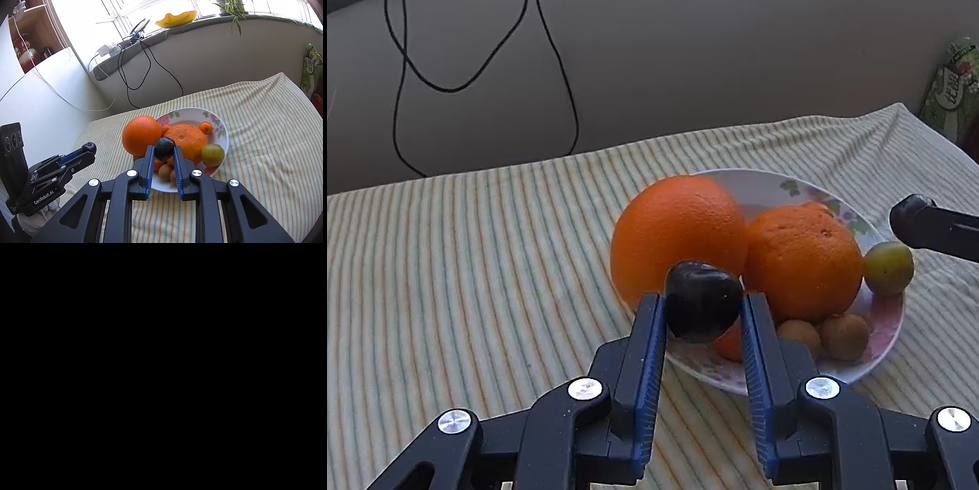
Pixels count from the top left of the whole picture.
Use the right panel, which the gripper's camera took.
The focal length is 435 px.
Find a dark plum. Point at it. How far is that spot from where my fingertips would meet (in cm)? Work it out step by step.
Where the fingertips would meet: pixel (702, 308), depth ≈ 13.1 cm
Dark plum: pixel (701, 301), depth ≈ 11.4 cm
Forward = object depth - fingertip depth = 11.4 - 13.1 = -1.7 cm
Right of the fingertips ≈ 0.0 cm
Down from the fingertips ≈ -0.6 cm
Straight-line distance = sqrt(forward^2 + right^2 + down^2) = sqrt((-1.7)^2 + 0.0^2 + (-0.6)^2) = 1.8 cm
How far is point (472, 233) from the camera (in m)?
0.274
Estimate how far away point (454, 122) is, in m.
0.469
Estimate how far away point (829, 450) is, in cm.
6.4
